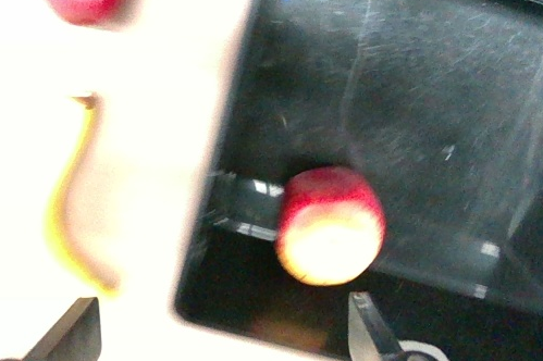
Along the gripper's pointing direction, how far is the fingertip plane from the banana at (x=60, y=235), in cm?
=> 18.4
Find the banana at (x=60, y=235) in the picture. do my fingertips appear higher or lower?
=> lower
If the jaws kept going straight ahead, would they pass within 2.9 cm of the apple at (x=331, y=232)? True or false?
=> false
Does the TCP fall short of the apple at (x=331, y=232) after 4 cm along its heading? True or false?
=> true
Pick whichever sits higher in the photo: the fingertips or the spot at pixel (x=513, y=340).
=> the fingertips
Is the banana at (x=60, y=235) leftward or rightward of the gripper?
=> left
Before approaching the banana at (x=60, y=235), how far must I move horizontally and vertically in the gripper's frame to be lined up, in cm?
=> left by 15.2, down by 3.0
